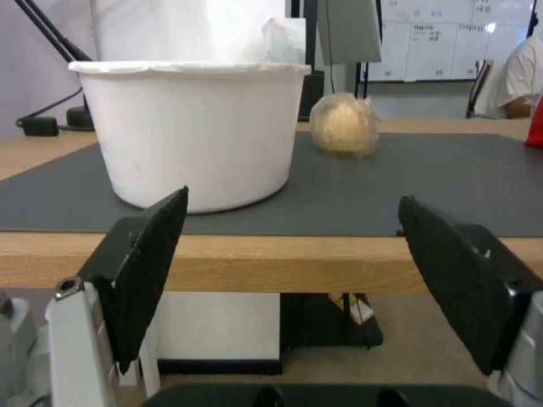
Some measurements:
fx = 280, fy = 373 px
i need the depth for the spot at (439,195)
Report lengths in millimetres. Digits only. 286
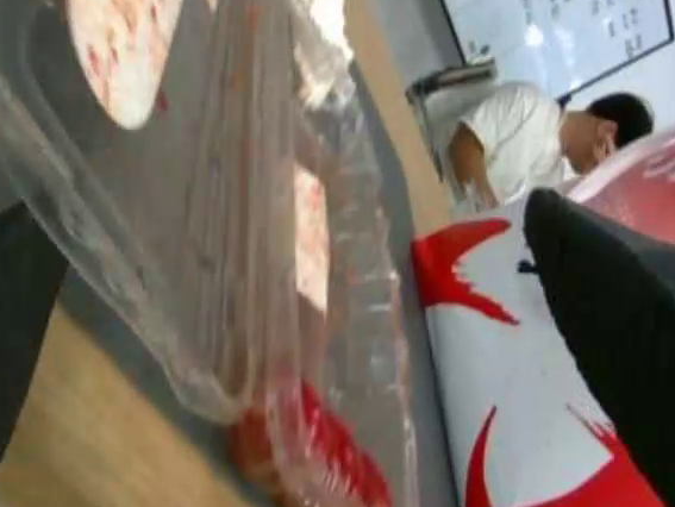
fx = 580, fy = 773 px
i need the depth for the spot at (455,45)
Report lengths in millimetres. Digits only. 3217
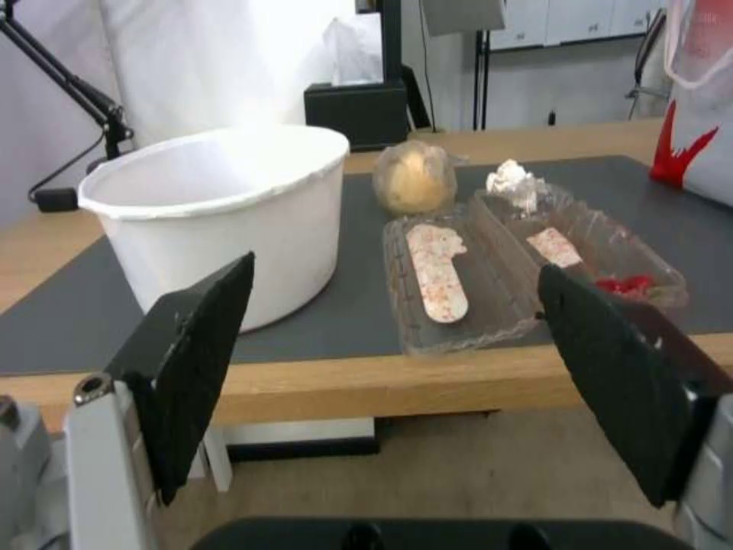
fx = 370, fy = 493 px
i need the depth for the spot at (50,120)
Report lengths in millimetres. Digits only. 788
